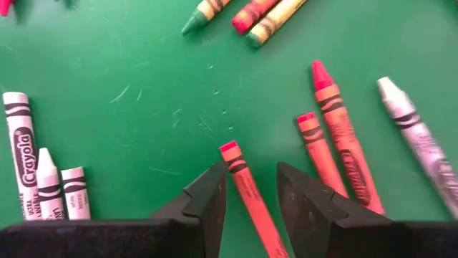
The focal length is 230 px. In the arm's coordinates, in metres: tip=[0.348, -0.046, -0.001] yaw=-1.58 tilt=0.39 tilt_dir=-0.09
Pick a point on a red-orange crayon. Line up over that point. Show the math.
Red-orange crayon: at (250, 197)
Spot straight below the gripper: (251, 170)
Gap right in the picture ≈ -0.001 m
Gap up in the picture ≈ -0.012 m
Picture right, in the arm's axes = (cos(yaw), sin(yaw)) = (cos(-1.58), sin(-1.58)) = (-0.009, -1.000)
Picture up, in the arm's axes = (-sin(yaw), cos(yaw)) = (1.000, -0.009)
Move = gap right × picture right + gap up × picture up = -0.001 × (-0.009, -1.000) + (-0.012) × (1.000, -0.009) = (-0.012, 0.001) m
Target = tip + move = (0.348, -0.046) + (-0.012, 0.001) = (0.336, -0.045) m
Distance to move = √((-0.012)² + 0.001²) = 0.012 m
Lined up to begin with (within 0.02 m)? 0.012 < 0.02, so yes
